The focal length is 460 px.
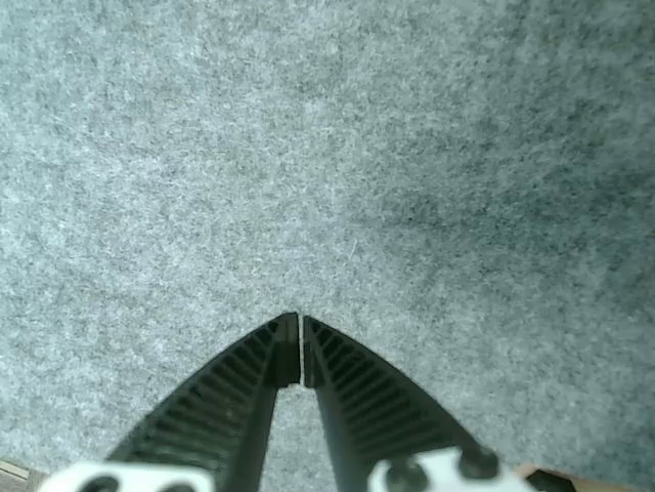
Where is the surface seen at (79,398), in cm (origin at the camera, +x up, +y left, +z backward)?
(-6.6, 10.8, -20.4)

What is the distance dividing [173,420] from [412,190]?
108 millimetres

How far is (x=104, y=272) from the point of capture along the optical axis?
190mm

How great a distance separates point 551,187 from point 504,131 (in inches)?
0.96

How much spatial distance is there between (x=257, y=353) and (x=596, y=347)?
0.400ft

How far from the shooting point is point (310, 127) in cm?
16.4

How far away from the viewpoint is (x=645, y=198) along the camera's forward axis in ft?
0.496

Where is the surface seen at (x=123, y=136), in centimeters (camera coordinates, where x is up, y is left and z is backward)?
(4.2, 7.7, -17.7)

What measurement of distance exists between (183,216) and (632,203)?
0.158 meters

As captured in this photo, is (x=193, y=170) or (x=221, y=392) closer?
(x=221, y=392)

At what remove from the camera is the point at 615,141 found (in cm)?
14.9

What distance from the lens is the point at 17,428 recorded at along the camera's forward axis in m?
0.213

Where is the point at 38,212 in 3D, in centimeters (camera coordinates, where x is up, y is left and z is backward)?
(1.4, 11.7, -19.0)

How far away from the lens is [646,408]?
165mm

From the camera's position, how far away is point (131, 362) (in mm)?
197

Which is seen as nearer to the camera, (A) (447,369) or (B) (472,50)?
(B) (472,50)

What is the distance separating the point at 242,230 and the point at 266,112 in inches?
1.75

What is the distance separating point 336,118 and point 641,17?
0.099m

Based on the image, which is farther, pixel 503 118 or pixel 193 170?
pixel 193 170

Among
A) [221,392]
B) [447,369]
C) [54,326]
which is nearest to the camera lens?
[221,392]

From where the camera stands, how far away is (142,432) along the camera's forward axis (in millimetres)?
87

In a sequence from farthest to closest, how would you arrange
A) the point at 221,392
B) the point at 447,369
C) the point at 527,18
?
the point at 447,369 > the point at 527,18 > the point at 221,392

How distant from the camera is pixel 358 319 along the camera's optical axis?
176 mm
